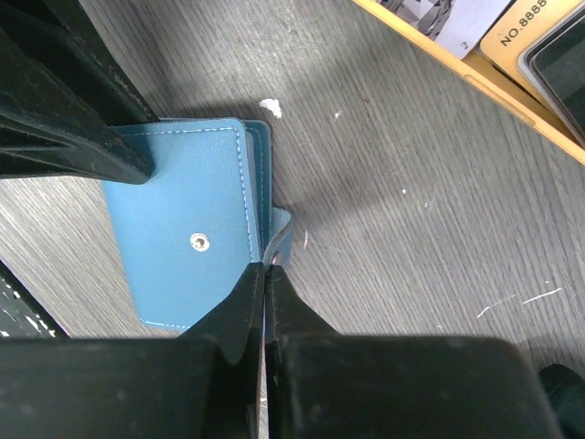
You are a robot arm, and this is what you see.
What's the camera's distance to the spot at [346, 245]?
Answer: 19.1 centimeters.
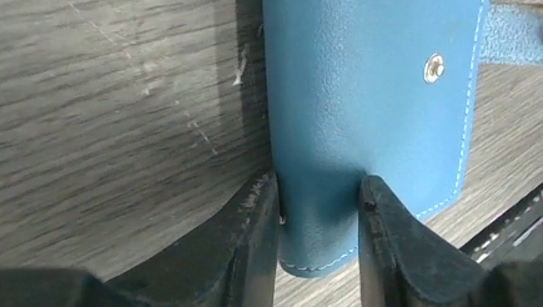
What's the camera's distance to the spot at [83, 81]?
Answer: 11.6 centimeters.
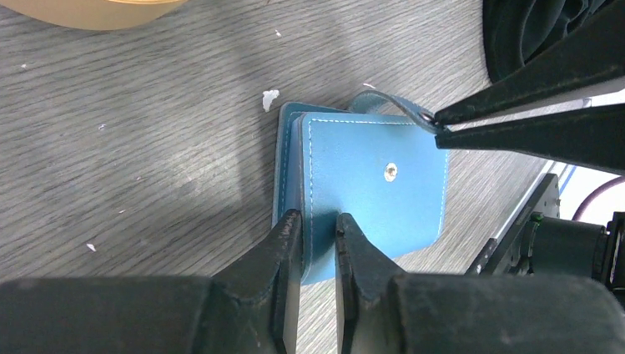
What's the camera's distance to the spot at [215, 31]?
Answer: 13.1 centimeters.
